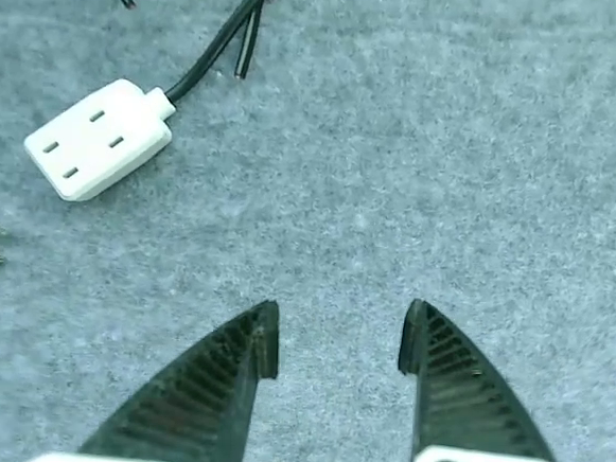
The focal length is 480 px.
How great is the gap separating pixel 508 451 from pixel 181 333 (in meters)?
0.174

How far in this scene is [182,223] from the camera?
21.7cm

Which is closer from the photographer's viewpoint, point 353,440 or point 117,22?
point 117,22

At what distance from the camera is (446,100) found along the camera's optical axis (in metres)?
0.215

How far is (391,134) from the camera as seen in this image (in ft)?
0.710

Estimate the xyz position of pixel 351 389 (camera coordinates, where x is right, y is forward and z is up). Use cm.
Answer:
(2.1, 23.6, -7.8)

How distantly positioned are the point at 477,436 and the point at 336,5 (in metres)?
0.182

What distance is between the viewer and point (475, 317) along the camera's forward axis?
0.765ft

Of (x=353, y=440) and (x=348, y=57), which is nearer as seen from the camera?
(x=348, y=57)

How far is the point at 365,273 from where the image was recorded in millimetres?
226

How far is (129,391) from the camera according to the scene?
0.230 m

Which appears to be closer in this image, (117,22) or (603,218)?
(117,22)

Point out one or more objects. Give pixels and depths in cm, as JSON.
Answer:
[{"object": "bare worktop", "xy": [472, 135], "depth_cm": 21.8}]

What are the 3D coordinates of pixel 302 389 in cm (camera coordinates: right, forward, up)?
(-0.3, 23.4, -7.8)

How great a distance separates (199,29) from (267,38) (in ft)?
0.095

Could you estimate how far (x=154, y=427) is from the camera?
0.280 ft

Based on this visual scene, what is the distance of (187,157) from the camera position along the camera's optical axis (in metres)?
0.212
